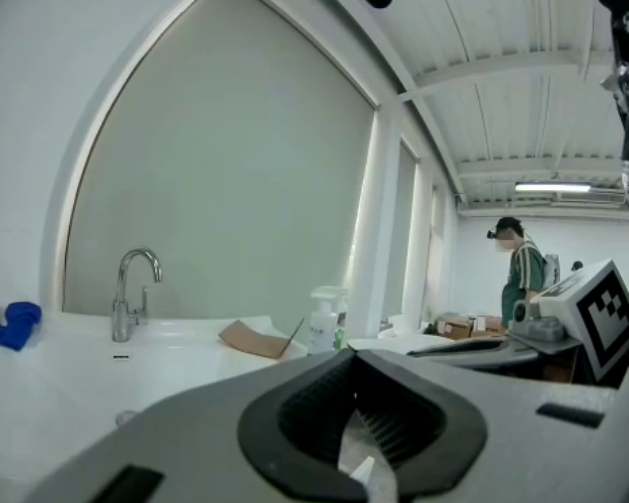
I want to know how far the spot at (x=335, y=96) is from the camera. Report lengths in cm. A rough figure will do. Approx. 142 centimeters.
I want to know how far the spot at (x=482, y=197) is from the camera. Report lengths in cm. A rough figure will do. Approx. 284 centimeters.
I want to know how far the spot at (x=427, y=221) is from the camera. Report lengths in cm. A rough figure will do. Approx. 223 centimeters.
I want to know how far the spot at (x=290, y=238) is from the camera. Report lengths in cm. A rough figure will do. Approx. 115 centimeters.
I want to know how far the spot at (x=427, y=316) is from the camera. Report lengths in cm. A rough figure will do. Approx. 258 centimeters.
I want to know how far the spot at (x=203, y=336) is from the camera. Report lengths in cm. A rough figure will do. Approx. 62 centimeters.
